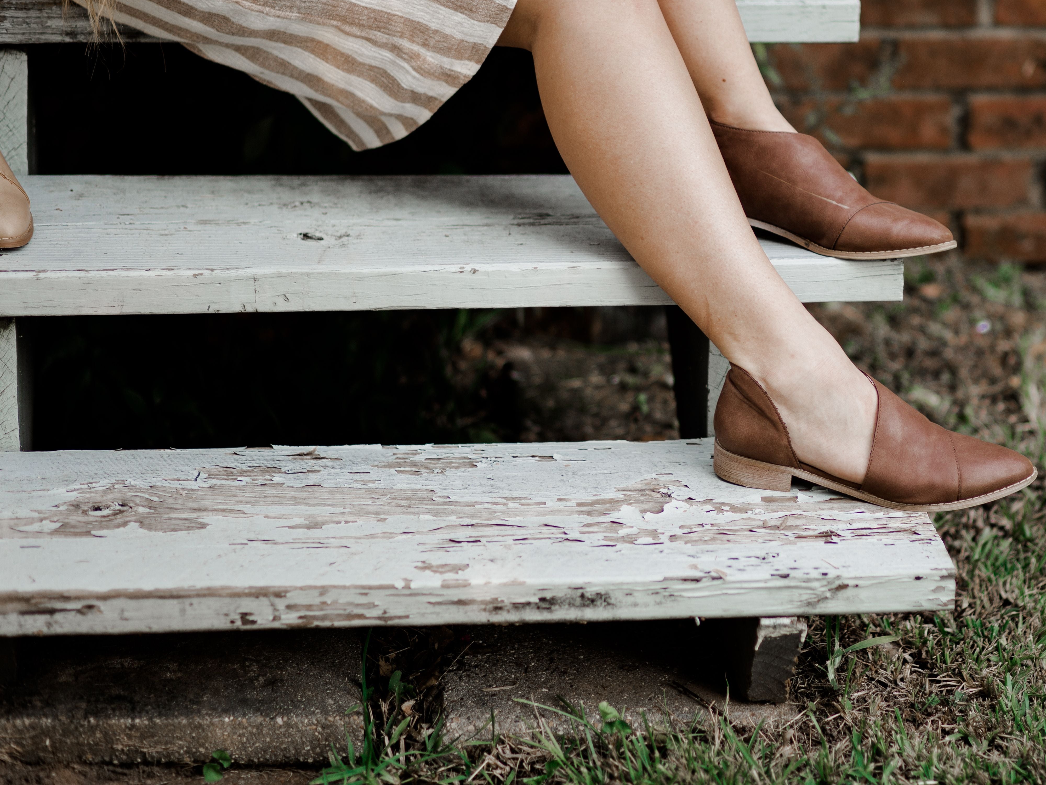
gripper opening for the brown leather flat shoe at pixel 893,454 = 8.9 cm
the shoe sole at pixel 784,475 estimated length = 24.4 cm
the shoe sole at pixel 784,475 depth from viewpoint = 118.2 cm
